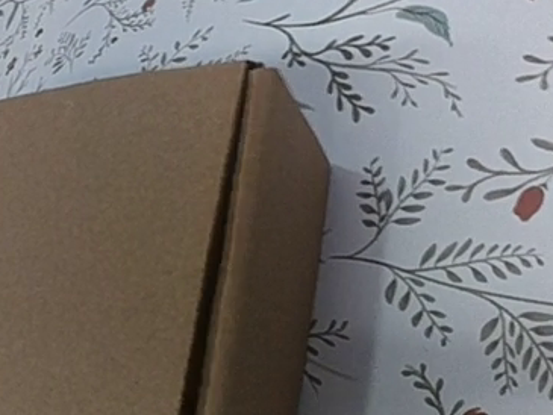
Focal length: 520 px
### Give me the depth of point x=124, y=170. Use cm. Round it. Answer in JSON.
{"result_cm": 14}

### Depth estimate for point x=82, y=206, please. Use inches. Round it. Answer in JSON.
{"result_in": 6}

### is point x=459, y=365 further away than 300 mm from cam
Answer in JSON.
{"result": false}

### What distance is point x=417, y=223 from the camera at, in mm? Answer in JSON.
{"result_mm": 152}

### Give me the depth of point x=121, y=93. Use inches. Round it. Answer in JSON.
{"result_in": 6}

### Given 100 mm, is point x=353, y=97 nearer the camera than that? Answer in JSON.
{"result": false}

